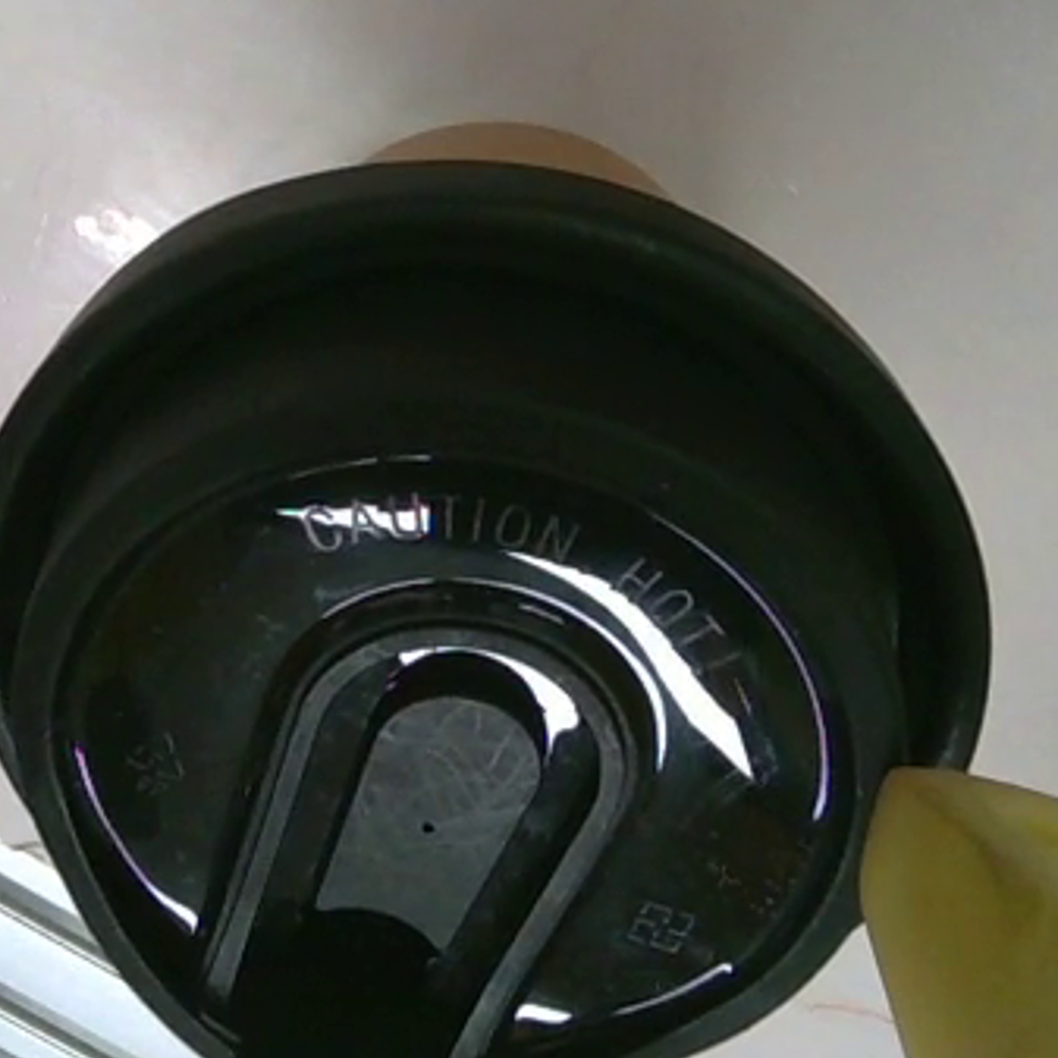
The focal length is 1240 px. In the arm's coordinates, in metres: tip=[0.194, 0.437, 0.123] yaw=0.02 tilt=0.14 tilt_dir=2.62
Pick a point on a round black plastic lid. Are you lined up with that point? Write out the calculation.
Round black plastic lid: at (481, 547)
Going straight down, the gripper lands at: (402, 804)
Offset right in the image ≈ 0.005 m
Offset up in the image ≈ 0.023 m
Image right, in the arm's axes = (cos(yaw), sin(yaw)) = (cos(0.02), sin(0.02)) = (1.000, 0.020)
Image up, in the arm's axes = (-sin(yaw), cos(yaw)) = (-0.020, 1.000)
Move = offset right × image right + offset up × image up = 0.005 × (1.000, 0.020) + 0.023 × (-0.020, 1.000) = (0.005, 0.023) m
New position = tip + move = (0.194, 0.437) + (0.005, 0.023) = (0.199, 0.460) m
Distance to move = √(0.005² + 0.023²) = 0.024 m
Lined up (within 0.02 m)? 0.024 ≥ 0.02, so no
